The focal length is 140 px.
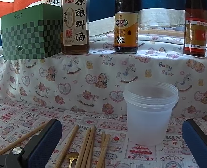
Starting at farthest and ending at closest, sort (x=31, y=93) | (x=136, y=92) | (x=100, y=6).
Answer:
(x=31, y=93) → (x=100, y=6) → (x=136, y=92)

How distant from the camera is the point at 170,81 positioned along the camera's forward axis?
293 mm

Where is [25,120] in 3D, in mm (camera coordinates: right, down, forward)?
(-202, 96, 322)

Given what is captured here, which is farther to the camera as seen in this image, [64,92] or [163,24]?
[64,92]

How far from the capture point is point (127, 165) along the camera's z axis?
0.668ft

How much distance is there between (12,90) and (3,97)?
0.221 feet

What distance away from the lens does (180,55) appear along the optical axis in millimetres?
298

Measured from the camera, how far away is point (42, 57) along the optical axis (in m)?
0.325

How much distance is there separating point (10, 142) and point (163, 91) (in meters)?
0.340

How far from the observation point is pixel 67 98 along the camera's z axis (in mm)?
365

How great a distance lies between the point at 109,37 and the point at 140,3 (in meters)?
0.148

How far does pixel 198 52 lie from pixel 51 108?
424 millimetres

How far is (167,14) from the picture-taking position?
0.275 metres

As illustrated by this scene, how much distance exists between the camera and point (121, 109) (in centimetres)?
35.0

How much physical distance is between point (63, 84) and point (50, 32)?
0.137 meters

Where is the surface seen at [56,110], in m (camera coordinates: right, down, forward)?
(-0.133, 0.073, 0.380)

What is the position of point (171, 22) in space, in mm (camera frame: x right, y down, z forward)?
(157, -147, 287)

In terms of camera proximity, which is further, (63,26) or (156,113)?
(63,26)

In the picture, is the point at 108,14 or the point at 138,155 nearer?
the point at 138,155

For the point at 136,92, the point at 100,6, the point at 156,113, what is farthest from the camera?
the point at 100,6

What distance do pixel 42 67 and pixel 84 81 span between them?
0.401 ft

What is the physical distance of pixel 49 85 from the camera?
36.3cm

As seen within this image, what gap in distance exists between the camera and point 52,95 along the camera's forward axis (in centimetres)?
37.3
